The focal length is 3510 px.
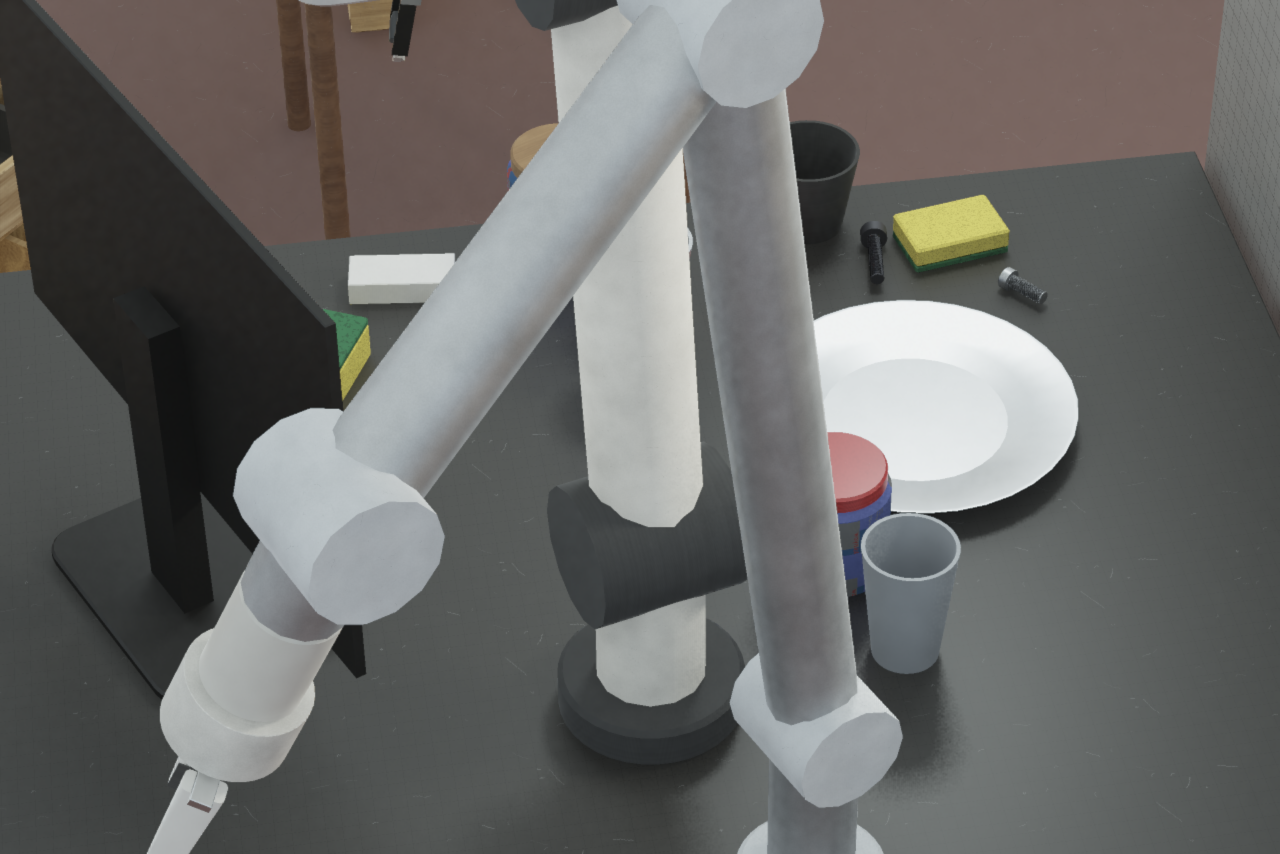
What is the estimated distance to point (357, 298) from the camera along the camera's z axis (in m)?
2.95

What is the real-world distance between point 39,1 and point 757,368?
2.53m

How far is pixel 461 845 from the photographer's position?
249.1cm

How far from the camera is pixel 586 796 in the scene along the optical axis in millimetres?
2526

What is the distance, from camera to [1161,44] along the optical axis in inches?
169.45

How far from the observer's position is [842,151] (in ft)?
9.86

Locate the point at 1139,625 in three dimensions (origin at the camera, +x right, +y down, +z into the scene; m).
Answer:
(0.377, 0.150, 2.652)

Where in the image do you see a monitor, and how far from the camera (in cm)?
(157,340), 248.6 cm

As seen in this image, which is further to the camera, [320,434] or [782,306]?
[782,306]

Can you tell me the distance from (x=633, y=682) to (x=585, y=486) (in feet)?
0.55

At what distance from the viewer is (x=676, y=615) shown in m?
2.49

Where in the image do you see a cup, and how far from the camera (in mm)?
(908,588), 2544 mm

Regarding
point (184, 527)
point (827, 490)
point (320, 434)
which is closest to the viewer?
point (320, 434)

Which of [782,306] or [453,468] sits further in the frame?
[453,468]

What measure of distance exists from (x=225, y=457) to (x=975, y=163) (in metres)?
1.78

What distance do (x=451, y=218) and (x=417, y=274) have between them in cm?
111.7

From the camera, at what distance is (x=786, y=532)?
7.089 feet

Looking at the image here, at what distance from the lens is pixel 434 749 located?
256.2 centimetres

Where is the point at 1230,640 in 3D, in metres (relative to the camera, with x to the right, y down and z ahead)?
(0.443, 0.160, 2.639)
